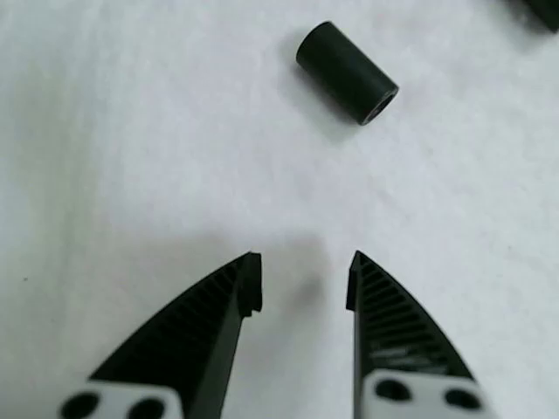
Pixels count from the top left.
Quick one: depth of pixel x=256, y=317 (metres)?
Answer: ~0.140 metres
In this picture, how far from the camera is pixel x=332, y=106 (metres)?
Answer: ~0.147 metres
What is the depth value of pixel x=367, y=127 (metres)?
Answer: ~0.145 metres
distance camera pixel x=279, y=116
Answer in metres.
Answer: ~0.147 metres
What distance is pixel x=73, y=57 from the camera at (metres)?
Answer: ~0.156 metres
